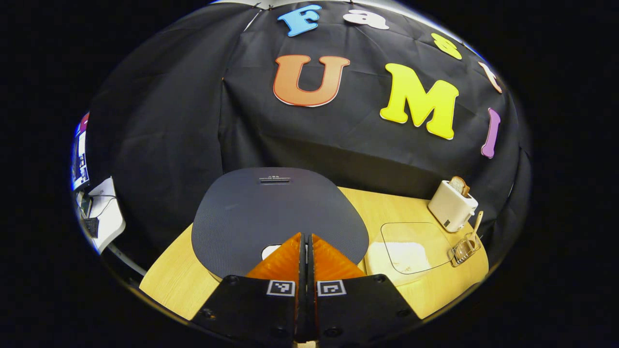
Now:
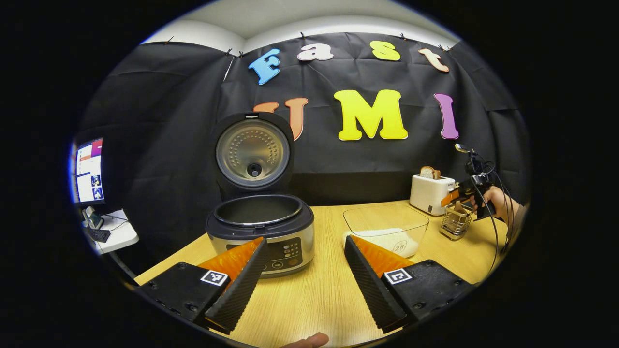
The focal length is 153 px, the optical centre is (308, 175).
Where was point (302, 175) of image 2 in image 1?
[326, 147]
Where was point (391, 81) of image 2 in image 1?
[451, 75]
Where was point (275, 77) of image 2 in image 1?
[311, 31]
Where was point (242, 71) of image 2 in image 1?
[268, 22]
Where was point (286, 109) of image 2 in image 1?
[319, 66]
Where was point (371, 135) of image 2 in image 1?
[417, 123]
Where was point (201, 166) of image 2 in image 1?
[203, 122]
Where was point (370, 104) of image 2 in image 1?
[426, 89]
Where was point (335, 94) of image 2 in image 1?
[387, 65]
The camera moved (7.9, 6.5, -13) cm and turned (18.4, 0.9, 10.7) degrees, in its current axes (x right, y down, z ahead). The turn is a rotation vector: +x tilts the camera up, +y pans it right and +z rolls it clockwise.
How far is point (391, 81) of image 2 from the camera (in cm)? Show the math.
Match in image 1: (451, 75)
Lens distortion: too large to triangulate
Depth ≈ 54.7 cm
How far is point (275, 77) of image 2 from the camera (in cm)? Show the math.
Match in image 1: (311, 31)
Lens distortion: too large to triangulate
Depth ≈ 73.7 cm
